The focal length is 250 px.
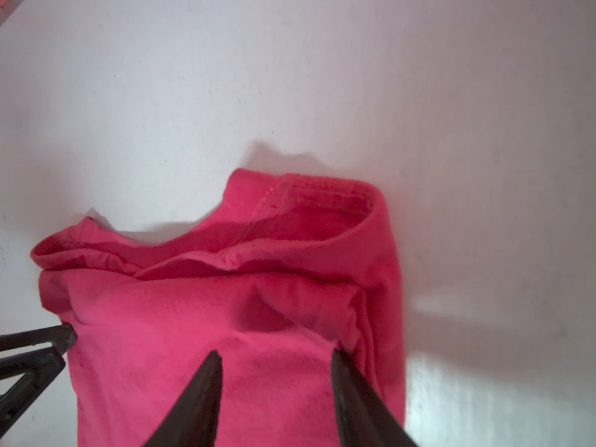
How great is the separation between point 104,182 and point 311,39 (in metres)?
0.16

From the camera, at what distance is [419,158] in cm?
9.1

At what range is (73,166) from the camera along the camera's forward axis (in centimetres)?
18.2

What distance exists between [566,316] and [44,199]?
0.34 metres

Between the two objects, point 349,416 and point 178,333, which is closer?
point 349,416

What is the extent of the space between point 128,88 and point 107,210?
8.0 centimetres

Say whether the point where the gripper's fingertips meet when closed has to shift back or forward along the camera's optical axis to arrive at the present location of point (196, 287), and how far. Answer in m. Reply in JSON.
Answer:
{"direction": "forward", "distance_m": 0.031}

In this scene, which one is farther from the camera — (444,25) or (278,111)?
(278,111)

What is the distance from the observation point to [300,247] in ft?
0.34

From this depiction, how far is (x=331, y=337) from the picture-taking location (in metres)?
0.10

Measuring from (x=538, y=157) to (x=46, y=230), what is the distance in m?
0.34

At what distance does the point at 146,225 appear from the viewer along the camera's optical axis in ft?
0.50

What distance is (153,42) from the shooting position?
0.13m

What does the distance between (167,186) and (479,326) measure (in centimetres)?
15.6

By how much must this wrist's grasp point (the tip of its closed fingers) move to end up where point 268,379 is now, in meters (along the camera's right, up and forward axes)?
(-0.005, -0.020, 0.024)

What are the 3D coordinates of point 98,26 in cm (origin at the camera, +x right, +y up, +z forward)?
(-13.0, 12.0, 15.1)

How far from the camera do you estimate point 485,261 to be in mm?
88

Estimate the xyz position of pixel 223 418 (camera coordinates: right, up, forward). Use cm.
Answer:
(-4.0, -9.7, 13.0)

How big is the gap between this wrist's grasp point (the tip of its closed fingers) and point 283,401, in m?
0.04

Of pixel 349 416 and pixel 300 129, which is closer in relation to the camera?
pixel 349 416

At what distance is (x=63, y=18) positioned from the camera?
0.17m

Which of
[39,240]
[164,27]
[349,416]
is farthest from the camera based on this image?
[39,240]

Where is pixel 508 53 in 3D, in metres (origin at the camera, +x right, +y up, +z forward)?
(0.061, 0.047, 0.079)

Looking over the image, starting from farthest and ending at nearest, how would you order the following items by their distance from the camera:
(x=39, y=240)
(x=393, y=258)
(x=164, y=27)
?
(x=39, y=240), (x=164, y=27), (x=393, y=258)

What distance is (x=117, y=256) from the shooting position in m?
0.16

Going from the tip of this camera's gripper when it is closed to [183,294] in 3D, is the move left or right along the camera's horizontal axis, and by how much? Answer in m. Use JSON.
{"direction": "left", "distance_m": 0.051}

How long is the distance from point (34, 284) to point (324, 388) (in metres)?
0.32
